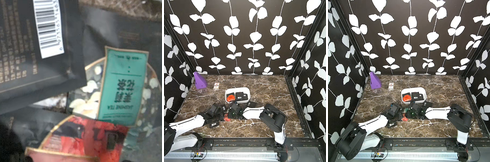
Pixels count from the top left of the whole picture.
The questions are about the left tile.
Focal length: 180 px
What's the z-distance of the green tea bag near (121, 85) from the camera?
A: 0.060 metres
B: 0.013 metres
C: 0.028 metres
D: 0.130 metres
D
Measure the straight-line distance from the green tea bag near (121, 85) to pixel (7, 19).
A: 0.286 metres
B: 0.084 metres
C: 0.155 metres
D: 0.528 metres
B
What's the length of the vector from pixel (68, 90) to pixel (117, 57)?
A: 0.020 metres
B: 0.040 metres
B
